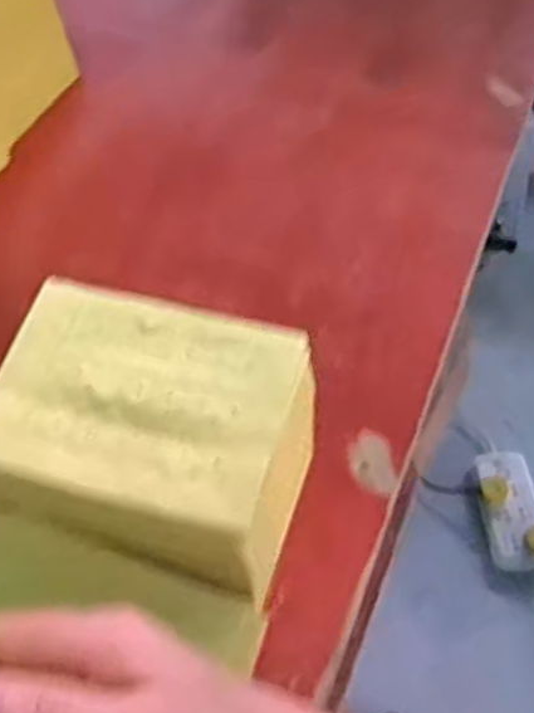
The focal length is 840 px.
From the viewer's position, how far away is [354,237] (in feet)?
2.19

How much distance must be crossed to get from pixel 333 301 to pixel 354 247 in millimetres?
54

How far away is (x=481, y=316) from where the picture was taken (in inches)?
62.45

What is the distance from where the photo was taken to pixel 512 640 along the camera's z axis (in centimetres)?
137.4

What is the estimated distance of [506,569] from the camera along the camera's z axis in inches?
56.27

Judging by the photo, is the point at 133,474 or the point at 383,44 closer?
the point at 133,474

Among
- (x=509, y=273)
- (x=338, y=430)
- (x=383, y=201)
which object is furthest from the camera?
(x=509, y=273)

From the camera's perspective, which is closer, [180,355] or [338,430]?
[180,355]

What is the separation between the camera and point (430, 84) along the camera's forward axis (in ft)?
2.46

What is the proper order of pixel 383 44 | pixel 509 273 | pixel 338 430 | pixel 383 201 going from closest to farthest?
pixel 338 430 → pixel 383 201 → pixel 383 44 → pixel 509 273

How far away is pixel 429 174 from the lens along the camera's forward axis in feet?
2.29

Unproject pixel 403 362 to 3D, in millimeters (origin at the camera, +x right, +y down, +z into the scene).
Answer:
(101, 4, 615)

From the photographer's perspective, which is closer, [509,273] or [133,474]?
[133,474]

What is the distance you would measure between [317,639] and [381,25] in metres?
0.56

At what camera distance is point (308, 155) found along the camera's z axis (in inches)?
27.97

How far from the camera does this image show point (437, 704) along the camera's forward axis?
1.33 m

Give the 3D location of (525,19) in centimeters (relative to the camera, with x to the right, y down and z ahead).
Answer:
(24.9, -32.4, 79.0)

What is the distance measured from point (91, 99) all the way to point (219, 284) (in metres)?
0.26

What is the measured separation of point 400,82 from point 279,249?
21.8 cm

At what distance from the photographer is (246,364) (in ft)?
1.54

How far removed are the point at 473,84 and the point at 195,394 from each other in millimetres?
455

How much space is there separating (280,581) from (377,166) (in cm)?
35.6

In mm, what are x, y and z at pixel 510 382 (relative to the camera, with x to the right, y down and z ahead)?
(459, 47, 1582)
